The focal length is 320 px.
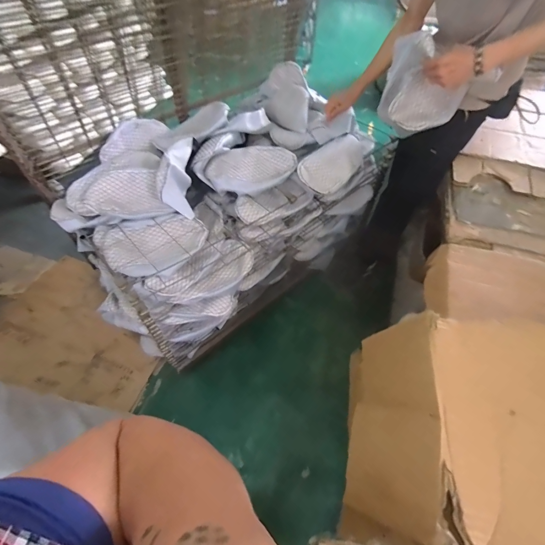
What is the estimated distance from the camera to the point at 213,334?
1.26m

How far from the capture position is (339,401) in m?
1.24

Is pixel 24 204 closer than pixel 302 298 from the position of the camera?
No

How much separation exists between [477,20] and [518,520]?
1085 mm

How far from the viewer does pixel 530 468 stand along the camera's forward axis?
1.821 ft

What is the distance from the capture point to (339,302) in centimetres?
148.7

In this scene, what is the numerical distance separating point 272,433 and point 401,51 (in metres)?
1.32

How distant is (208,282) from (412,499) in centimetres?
73.0

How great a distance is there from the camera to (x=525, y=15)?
0.75 meters

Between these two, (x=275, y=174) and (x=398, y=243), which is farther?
(x=398, y=243)

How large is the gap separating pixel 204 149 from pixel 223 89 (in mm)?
440

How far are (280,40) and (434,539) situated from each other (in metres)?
1.64

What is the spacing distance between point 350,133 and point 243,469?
1291mm

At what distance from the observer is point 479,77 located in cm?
79.4

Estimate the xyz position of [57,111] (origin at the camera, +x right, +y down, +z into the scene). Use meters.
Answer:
(-0.673, -0.502, 0.991)

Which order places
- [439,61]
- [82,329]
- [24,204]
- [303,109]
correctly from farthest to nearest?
[24,204]
[82,329]
[303,109]
[439,61]

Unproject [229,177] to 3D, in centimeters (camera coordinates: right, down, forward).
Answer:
(-14.1, -31.1, 104.2)

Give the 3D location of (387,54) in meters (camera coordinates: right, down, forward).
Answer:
(0.391, -0.742, 1.078)

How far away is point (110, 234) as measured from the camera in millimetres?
939

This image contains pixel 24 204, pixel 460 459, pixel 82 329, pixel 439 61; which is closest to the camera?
pixel 460 459

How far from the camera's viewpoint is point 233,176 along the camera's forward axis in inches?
40.82

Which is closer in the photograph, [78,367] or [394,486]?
[394,486]

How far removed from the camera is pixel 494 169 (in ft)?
3.32
